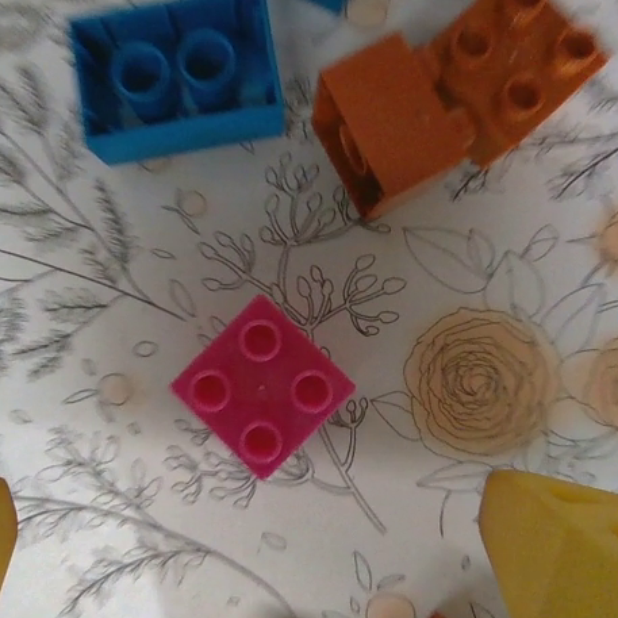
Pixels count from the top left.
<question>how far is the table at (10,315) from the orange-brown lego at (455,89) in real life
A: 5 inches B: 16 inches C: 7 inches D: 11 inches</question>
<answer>A</answer>
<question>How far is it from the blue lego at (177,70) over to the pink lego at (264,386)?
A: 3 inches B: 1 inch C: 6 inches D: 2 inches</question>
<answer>A</answer>
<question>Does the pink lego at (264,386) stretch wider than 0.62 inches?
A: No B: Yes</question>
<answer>B</answer>
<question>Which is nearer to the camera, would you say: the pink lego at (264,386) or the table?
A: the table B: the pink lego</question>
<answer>B</answer>
